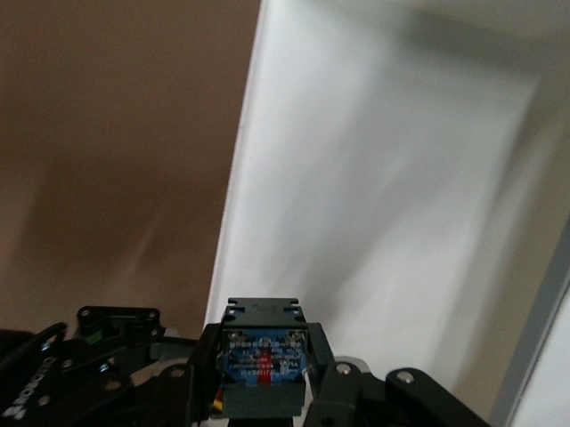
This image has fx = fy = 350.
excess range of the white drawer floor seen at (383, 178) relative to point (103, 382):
14 cm
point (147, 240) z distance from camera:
42 cm
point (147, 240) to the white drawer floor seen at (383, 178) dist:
30 cm
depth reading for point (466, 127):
24 cm
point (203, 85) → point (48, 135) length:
18 cm
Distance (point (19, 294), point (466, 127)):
51 cm
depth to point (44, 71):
36 cm
